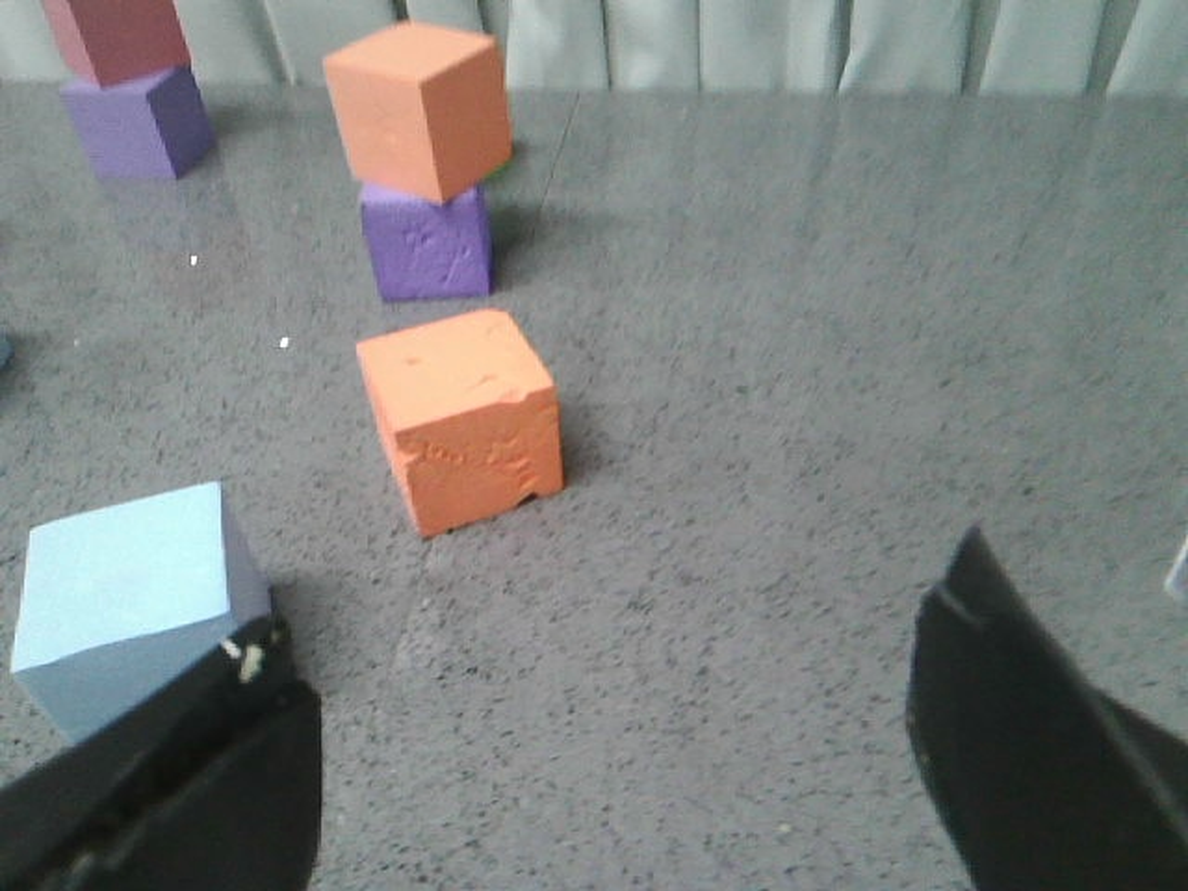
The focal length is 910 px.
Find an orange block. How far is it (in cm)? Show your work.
Pixel: (459, 388)
Edge pixels: (438, 321), (499, 512)
Size in pixels = √((499 - 438)² + (512 - 321)²) = 201 px
Real size ≈ 8.1 cm
Distance = focal length × real size / size in pixels = 910 × 8.1 / 201 = 36.7 cm
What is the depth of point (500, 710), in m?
0.308
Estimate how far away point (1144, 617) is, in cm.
32.5
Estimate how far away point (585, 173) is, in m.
0.593
